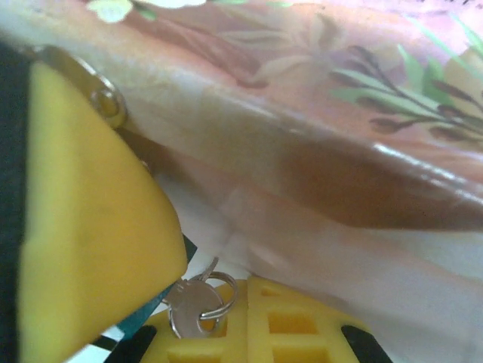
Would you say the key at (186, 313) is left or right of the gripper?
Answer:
Left
